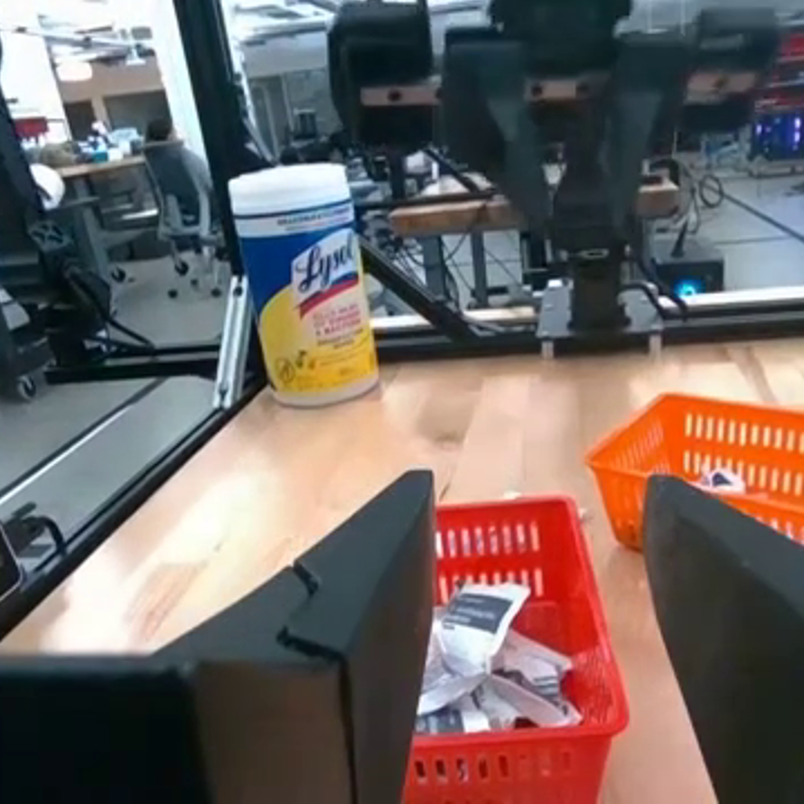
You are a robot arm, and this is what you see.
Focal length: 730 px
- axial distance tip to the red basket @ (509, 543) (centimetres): 23.1
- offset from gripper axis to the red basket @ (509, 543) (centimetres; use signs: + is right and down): (0.9, 14.4)
